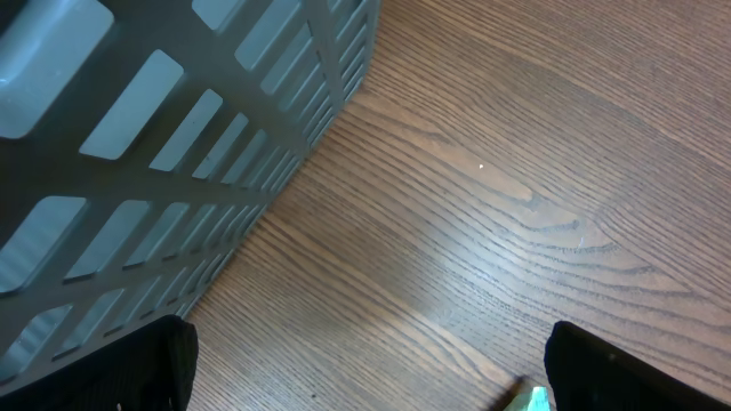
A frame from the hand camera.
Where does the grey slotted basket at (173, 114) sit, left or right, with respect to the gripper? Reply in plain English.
The side of the gripper that the grey slotted basket at (173, 114) is on is the left.
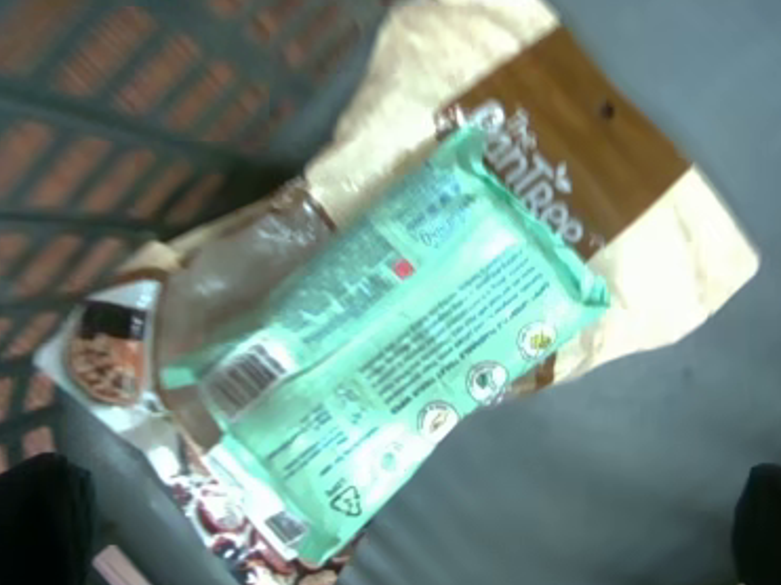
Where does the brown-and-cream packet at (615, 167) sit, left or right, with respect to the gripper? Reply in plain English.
The side of the gripper that the brown-and-cream packet at (615, 167) is on is the right.
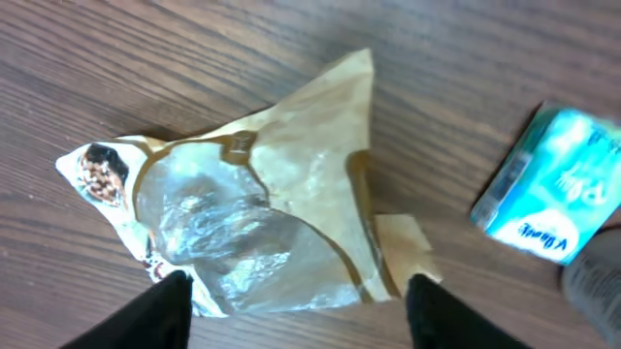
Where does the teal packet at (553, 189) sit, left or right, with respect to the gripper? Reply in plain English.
The side of the gripper that the teal packet at (553, 189) is on is the right.
